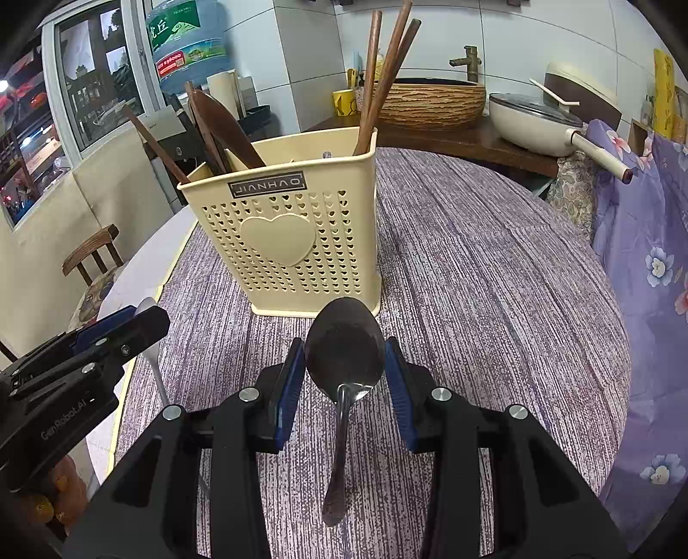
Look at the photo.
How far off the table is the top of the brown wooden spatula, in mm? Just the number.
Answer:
210
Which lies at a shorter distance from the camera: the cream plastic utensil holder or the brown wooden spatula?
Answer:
brown wooden spatula
